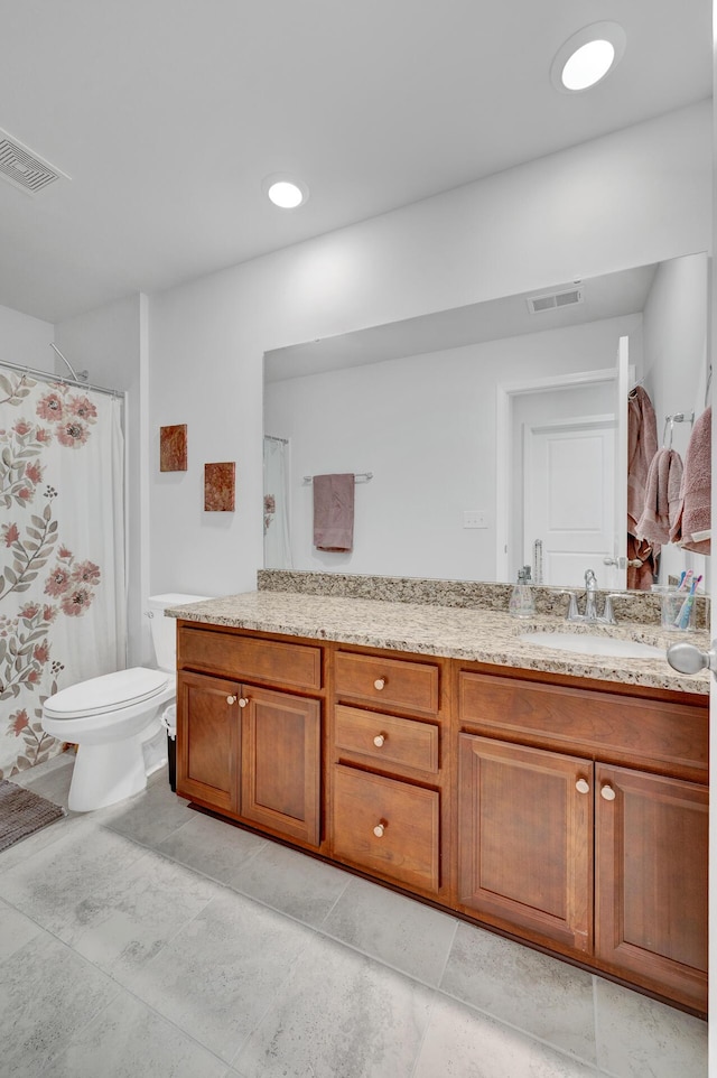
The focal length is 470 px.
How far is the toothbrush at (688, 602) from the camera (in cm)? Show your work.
Edges: (697, 575), (681, 629)
Physical size across the line of sight ~ 17.0 cm
Size in pixels = sqrt((697 - 681)**2 + (629 - 575)**2) = 56 px
Depth = focal length * physical size / size in pixels = 470 * 17.0 / 56 = 142.7 cm
